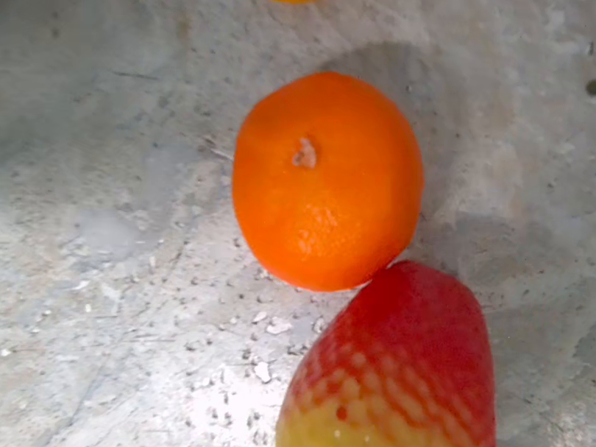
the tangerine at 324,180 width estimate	4.2 cm
